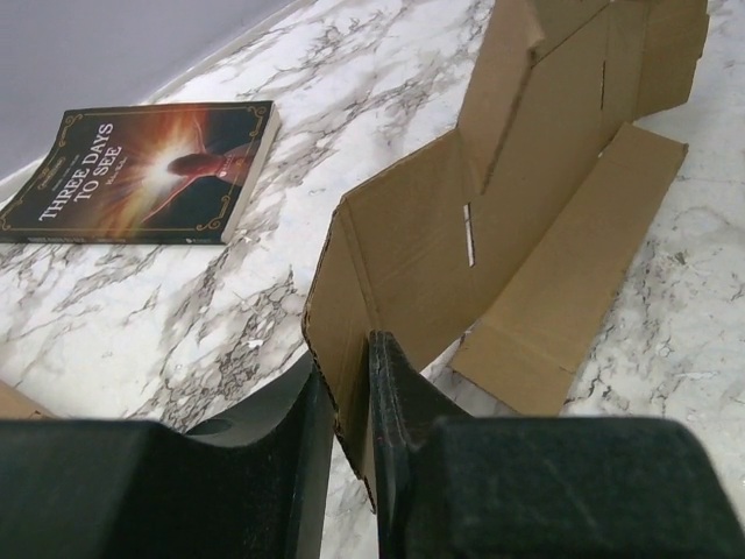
Shifting the gripper to the camera's right: is that moving closer to the book? No.
If this image were split down the middle into two tiles, which tile would lack the book, right or left? Right.
